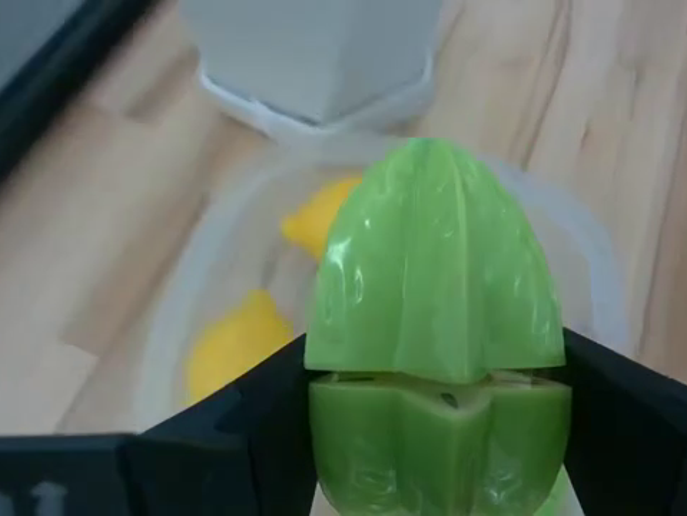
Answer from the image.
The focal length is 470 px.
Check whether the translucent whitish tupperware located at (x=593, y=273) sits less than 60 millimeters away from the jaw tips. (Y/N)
N.

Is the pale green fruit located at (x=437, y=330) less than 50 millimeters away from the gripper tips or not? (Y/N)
Y.

